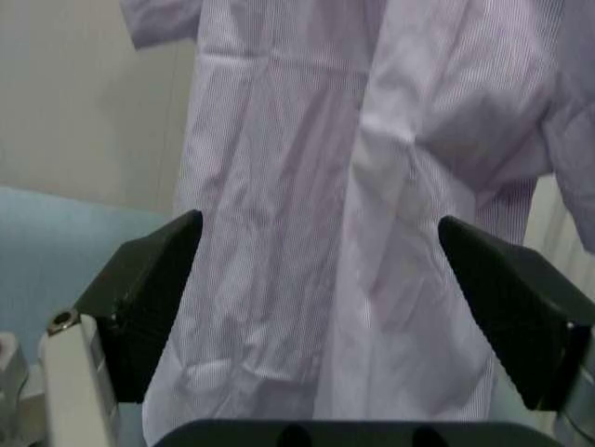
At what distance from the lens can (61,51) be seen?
45.4 cm

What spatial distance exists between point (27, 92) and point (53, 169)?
0.087 m

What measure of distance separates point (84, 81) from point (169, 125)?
132mm

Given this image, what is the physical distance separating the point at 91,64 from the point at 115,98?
47 millimetres

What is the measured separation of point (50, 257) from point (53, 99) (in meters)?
0.187

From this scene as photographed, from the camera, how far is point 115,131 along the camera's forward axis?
505 mm

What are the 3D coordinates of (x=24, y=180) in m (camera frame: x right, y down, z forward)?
(-0.417, -0.051, 0.461)

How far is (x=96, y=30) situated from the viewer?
0.466 meters

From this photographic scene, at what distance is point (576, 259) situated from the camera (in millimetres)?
882

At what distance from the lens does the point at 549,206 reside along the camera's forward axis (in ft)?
3.082

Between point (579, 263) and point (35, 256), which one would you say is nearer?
point (35, 256)

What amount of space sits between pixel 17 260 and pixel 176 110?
0.928 ft

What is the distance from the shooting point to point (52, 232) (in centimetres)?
42.4

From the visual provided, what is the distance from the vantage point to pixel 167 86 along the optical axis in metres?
0.525

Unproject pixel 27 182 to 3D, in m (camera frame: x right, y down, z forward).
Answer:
(-0.414, -0.049, 0.463)

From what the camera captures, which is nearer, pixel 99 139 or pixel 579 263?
pixel 99 139

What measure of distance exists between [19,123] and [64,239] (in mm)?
156

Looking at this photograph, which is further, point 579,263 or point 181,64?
point 579,263

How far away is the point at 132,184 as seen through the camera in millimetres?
531

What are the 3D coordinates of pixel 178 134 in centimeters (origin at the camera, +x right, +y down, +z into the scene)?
(-21.4, -12.3, 54.9)

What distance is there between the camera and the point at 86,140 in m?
0.489
